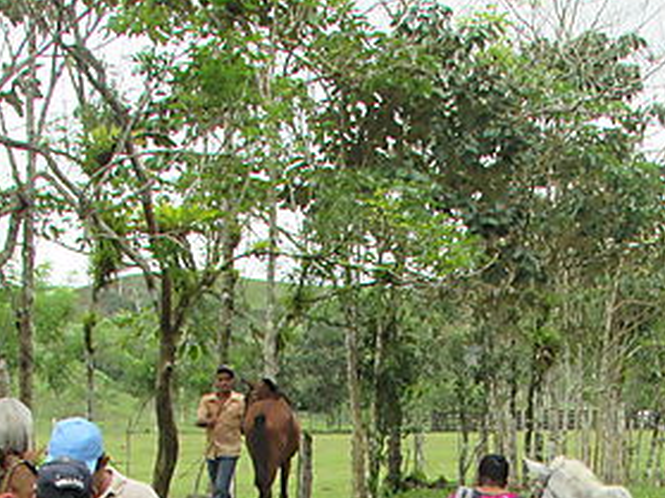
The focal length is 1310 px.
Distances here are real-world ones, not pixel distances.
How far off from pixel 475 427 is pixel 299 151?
581 inches

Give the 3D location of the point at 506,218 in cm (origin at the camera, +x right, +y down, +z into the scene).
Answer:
(198, -35, 1479)

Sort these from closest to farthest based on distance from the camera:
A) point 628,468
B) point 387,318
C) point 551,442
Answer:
point 387,318
point 551,442
point 628,468

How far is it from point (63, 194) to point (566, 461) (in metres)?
6.59

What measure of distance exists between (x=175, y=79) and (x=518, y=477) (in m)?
16.4

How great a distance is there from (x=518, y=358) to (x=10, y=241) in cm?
1387

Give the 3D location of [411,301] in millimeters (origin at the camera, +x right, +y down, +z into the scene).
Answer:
(1287, 854, 21338)

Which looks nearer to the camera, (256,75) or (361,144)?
(256,75)

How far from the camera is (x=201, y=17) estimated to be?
11043mm

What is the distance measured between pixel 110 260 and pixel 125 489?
29.7 ft

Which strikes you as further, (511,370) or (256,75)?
(511,370)

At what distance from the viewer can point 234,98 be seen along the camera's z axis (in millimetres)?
11156

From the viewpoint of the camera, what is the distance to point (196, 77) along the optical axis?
1111cm

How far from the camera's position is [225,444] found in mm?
13417

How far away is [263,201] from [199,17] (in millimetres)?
2227

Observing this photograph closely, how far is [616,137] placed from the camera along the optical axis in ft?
64.5

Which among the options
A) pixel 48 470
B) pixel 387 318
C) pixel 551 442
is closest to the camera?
pixel 48 470

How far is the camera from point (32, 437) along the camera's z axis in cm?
1186

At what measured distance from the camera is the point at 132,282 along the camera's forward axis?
20.0 meters

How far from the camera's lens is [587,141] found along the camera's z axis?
19050 mm

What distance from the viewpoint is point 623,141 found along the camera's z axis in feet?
65.2

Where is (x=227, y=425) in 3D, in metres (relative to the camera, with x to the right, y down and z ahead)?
(-1.05, 1.79, 13.43)

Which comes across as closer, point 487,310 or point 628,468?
point 487,310
